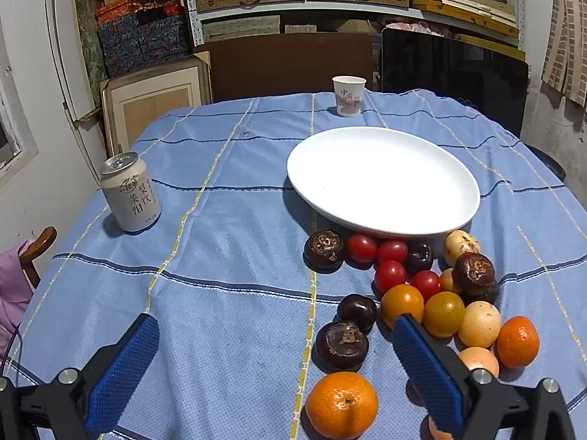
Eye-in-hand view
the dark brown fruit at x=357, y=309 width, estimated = 2.3 cm.
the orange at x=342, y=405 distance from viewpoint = 14.6 cm.
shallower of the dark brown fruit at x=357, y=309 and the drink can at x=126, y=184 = The dark brown fruit.
